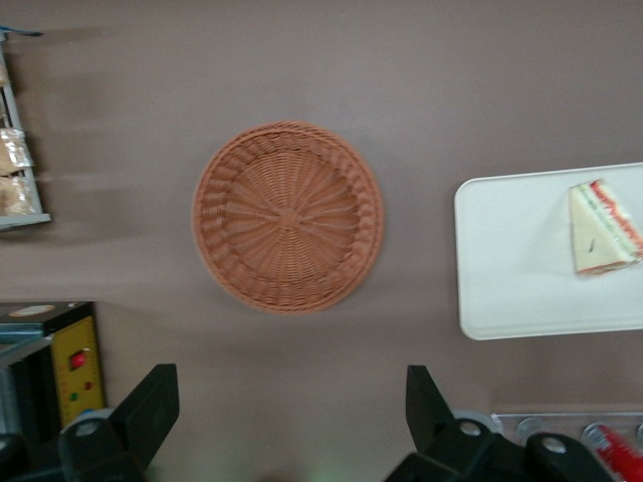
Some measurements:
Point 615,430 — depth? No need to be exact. It's 26 inches away.
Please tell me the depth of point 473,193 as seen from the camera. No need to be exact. Close to 24 inches.
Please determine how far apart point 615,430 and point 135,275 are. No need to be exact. Best guess: 34 inches.
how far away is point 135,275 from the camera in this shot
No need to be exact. Its depth is about 27 inches.
